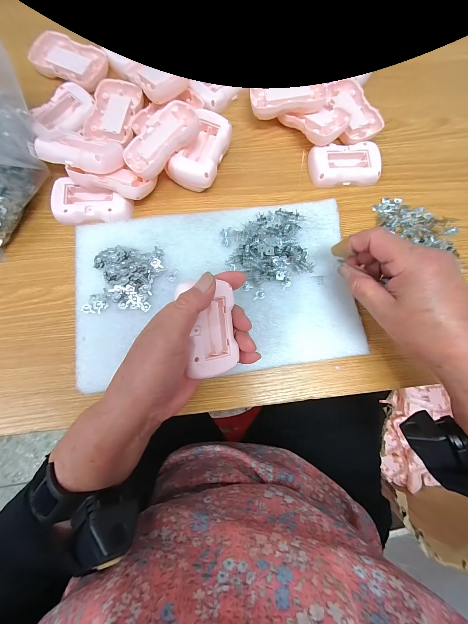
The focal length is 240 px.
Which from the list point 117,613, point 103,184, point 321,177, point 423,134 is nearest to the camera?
point 117,613

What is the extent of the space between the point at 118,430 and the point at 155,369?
5.9 cm

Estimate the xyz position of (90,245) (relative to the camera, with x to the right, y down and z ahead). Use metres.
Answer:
(-0.163, -0.075, 0.275)

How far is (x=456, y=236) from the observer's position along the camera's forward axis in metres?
0.309

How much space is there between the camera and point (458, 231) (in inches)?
12.15

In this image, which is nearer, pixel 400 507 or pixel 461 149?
pixel 461 149

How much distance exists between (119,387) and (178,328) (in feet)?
0.210

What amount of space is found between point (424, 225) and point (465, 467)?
26.0 centimetres

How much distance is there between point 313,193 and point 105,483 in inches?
14.58

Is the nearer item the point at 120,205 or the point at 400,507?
the point at 120,205

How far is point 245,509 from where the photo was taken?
0.808 ft

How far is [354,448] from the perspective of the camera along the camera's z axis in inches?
15.81

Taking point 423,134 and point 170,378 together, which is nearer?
point 170,378

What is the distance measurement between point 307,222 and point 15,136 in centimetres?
33.1

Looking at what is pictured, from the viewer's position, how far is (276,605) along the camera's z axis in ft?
0.540

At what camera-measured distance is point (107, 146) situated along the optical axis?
268 millimetres

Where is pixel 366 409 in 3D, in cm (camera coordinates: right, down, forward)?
(22.2, 16.4, 40.9)

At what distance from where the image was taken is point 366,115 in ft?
1.037

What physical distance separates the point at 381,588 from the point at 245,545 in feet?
0.324

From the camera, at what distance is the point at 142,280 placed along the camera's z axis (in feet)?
0.871

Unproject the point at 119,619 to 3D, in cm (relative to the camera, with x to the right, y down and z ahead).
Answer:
(-6.9, 18.7, 14.8)

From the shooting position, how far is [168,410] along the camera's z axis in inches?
8.08

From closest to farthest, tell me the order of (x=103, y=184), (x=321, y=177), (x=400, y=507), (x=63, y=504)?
(x=63, y=504) → (x=103, y=184) → (x=321, y=177) → (x=400, y=507)
